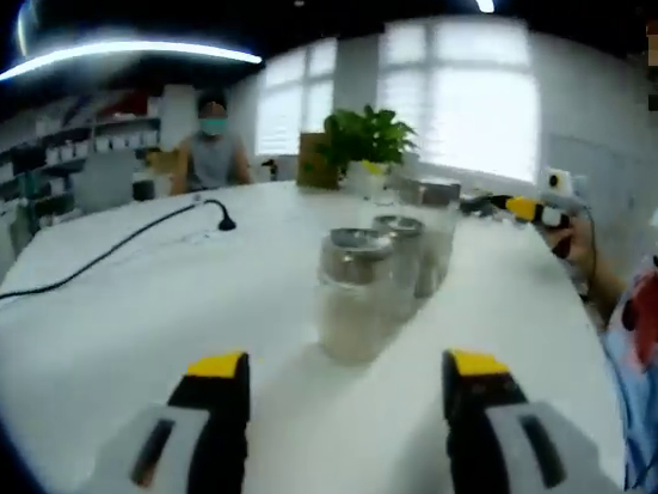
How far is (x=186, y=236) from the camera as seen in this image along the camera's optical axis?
41.3 cm

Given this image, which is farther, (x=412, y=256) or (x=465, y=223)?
(x=465, y=223)

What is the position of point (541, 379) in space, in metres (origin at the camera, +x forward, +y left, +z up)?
(0.120, -0.165, -0.107)

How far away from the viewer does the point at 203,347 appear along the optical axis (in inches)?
6.62

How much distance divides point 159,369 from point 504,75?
2.78 metres

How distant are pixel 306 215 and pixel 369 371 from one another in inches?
18.18

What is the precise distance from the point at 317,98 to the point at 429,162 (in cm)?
181.0

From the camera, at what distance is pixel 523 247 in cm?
43.6

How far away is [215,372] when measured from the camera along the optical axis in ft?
0.27

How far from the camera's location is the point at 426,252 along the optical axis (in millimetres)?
241

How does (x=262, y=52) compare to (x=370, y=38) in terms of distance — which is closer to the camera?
(x=370, y=38)

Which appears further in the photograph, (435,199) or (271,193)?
(271,193)

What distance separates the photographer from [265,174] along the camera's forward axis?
125.50 inches

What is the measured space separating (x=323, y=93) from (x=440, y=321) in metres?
3.42

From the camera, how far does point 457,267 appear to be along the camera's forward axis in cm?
32.9

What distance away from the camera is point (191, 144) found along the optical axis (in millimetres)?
1372

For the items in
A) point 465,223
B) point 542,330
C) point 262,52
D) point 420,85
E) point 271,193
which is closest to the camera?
point 542,330

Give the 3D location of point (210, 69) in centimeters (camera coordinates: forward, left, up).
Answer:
(380.1, 256.3, 365.4)

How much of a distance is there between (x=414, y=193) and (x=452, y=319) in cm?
12.9

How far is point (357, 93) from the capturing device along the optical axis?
255.9 centimetres

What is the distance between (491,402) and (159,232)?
1.818 feet

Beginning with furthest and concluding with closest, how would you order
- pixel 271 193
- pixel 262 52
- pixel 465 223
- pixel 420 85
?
1. pixel 262 52
2. pixel 420 85
3. pixel 271 193
4. pixel 465 223

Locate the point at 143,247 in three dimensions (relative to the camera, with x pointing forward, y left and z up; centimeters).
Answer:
(34.9, 32.7, -0.1)
